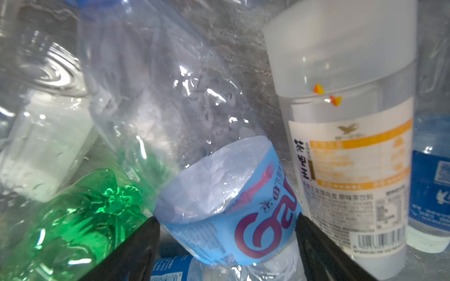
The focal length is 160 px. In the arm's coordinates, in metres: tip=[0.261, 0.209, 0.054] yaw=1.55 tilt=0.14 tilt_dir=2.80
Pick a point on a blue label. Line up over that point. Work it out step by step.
Blue label: pixel (242, 235)
Going straight down, the gripper lands at: (225, 225)
Error right in the image ≈ 0.009 m
Error up in the image ≈ 0.003 m
Image right, in the arm's axes = (cos(yaw), sin(yaw)) = (cos(1.55), sin(1.55)) = (0.021, 1.000)
Image up, in the arm's axes = (-sin(yaw), cos(yaw)) = (-1.000, 0.021)
Move = error right × image right + error up × image up = 0.009 × (0.021, 1.000) + 0.003 × (-1.000, 0.021) = (-0.003, 0.009) m
Goal = tip + move = (0.261, 0.209) + (-0.003, 0.009) = (0.258, 0.218) m
Distance to move = √((-0.003)² + 0.009²) = 0.009 m
Lined up to begin with (within 0.02 m)? 0.009 < 0.02, so yes
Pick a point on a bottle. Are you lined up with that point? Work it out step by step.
Bottle: pixel (341, 47)
Going straight down, the gripper lands at: (225, 225)
Error right in the image ≈ 0.045 m
Error up in the image ≈ 0.089 m
Image right, in the arm's axes = (cos(yaw), sin(yaw)) = (cos(1.55), sin(1.55)) = (0.021, 1.000)
Image up, in the arm's axes = (-sin(yaw), cos(yaw)) = (-1.000, 0.021)
Move = error right × image right + error up × image up = 0.045 × (0.021, 1.000) + 0.089 × (-1.000, 0.021) = (-0.088, 0.047) m
Goal = tip + move = (0.261, 0.209) + (-0.088, 0.047) = (0.173, 0.256) m
Distance to move = √((-0.088)² + 0.047²) = 0.100 m
Lined up (within 0.02 m)? 0.100 ≥ 0.02, so no
